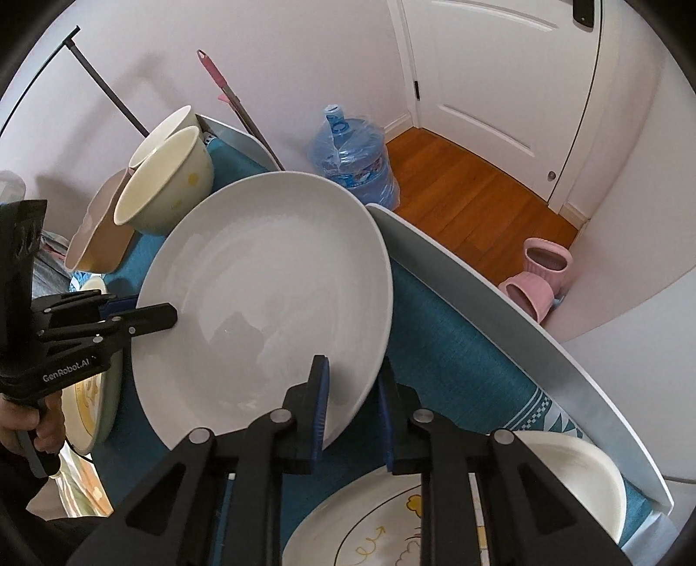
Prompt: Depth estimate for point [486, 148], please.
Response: ~94.2 cm

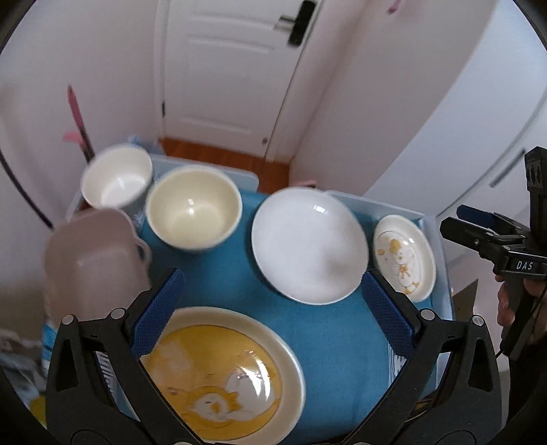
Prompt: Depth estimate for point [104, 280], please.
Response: ~19.4 cm

